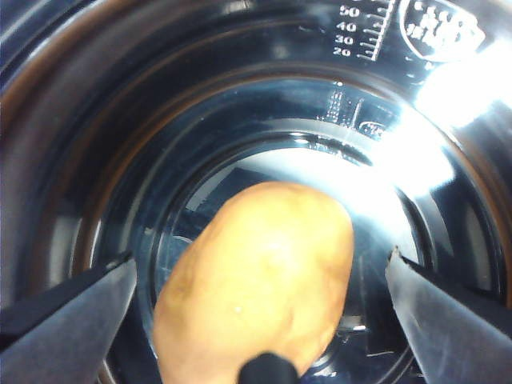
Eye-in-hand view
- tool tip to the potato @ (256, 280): 3.1 cm
